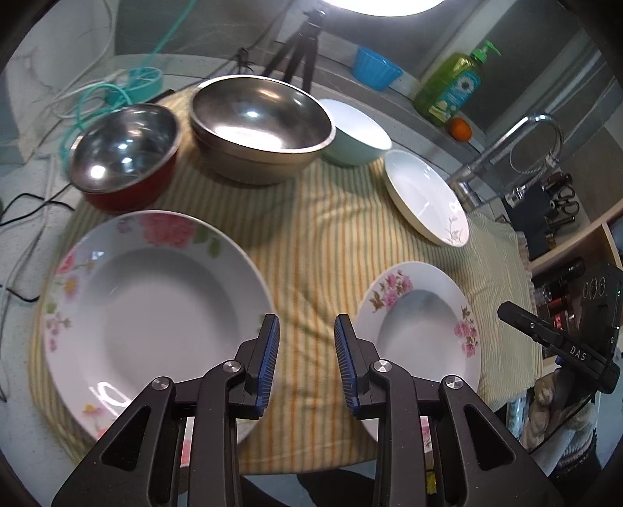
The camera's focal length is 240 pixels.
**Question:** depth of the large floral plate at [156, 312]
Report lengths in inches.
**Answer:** The estimated depth of the large floral plate at [156, 312] from the camera is 6.0 inches.

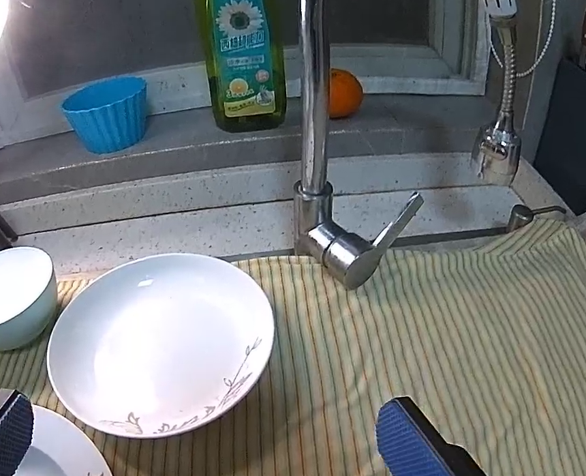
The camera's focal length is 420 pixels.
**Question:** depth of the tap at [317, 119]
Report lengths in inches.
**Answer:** The estimated depth of the tap at [317, 119] from the camera is 12.9 inches.

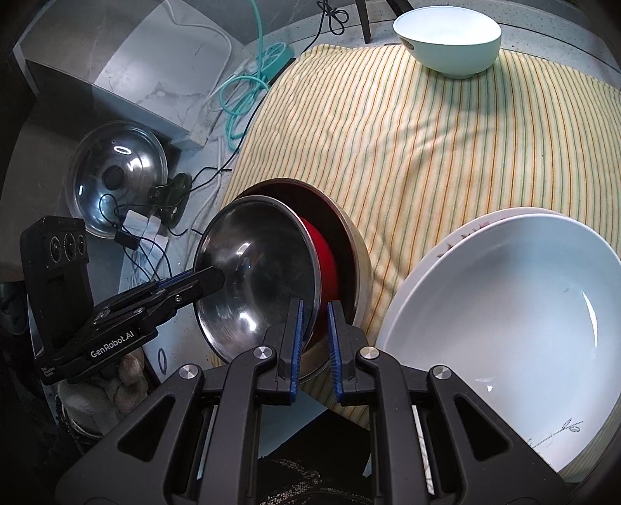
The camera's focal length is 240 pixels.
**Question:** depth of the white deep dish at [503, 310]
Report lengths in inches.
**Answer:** The estimated depth of the white deep dish at [503, 310] from the camera is 4.9 inches.

